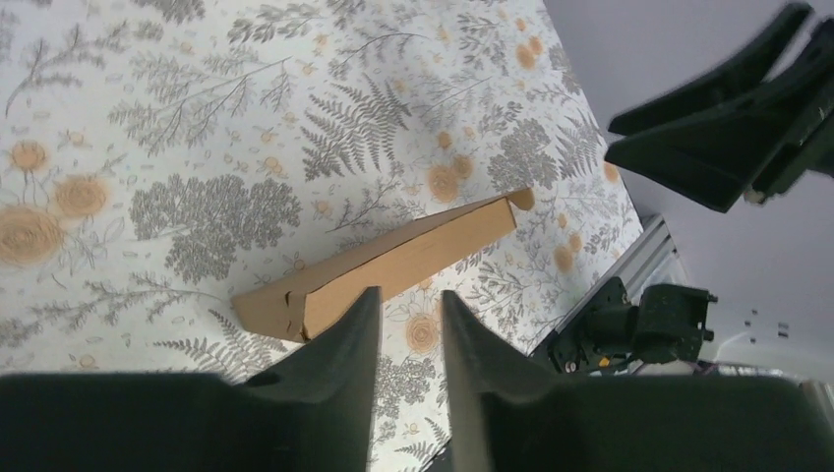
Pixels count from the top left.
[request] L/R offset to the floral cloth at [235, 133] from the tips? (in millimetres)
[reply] 159 millimetres to the left
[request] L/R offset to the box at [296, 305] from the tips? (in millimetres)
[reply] 66 millimetres to the left
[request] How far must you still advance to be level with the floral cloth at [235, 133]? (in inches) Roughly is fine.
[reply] 9 inches
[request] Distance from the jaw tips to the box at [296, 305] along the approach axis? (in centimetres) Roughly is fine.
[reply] 4 centimetres
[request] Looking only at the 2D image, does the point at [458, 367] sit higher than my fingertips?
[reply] no
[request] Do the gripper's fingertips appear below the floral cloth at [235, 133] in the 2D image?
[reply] yes
